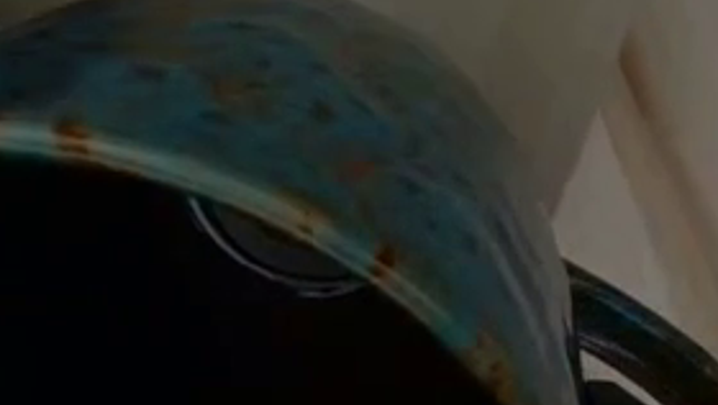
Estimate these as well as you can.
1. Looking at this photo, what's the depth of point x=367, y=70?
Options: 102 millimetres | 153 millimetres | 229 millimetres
102 millimetres
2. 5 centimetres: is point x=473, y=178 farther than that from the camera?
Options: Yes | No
Yes
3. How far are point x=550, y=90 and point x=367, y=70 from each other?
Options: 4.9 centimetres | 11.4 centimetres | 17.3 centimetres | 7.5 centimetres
7.5 centimetres
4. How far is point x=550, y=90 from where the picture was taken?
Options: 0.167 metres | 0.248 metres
0.167 metres
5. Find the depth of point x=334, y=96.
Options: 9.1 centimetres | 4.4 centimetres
9.1 centimetres
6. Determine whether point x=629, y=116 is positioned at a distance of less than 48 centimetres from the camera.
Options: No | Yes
Yes
